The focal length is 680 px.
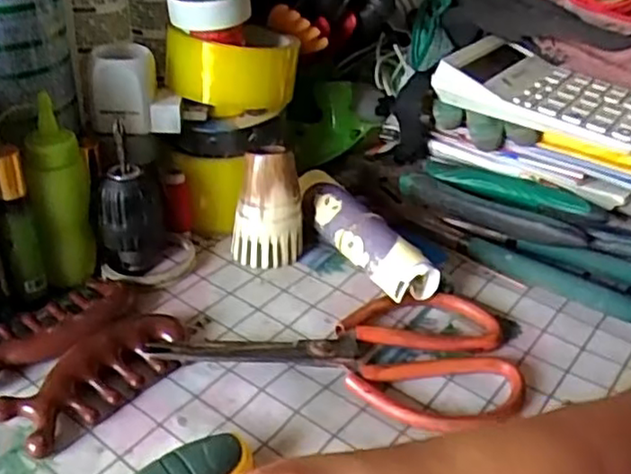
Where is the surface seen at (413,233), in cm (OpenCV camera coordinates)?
(7.2, -0.2, 49.9)

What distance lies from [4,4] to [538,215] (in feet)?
1.147

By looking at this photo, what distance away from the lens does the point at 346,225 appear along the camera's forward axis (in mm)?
444

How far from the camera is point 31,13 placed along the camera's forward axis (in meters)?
0.378

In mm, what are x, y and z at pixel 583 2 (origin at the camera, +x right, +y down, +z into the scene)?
(221, -194, 552)

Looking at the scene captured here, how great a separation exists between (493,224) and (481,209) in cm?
1.3

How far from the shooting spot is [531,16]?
0.560 m

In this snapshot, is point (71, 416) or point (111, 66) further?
point (111, 66)

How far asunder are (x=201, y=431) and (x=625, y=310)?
0.882ft

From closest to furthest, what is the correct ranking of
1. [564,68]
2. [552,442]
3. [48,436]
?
[552,442], [48,436], [564,68]

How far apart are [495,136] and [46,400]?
367mm

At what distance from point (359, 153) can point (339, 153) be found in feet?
0.071

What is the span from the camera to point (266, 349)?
14.89 inches

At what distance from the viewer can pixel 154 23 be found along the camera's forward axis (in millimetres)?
487

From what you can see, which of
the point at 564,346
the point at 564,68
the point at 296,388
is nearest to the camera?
the point at 296,388

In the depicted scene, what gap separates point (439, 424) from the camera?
346mm

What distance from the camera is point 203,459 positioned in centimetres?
29.5

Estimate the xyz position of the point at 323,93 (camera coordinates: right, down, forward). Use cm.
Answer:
(0.6, -11.2, 52.5)

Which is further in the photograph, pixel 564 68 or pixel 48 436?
pixel 564 68

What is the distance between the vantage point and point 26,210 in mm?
388

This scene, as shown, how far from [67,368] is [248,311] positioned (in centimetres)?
11.3

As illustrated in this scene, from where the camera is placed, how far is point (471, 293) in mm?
449

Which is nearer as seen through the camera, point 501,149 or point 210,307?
point 210,307
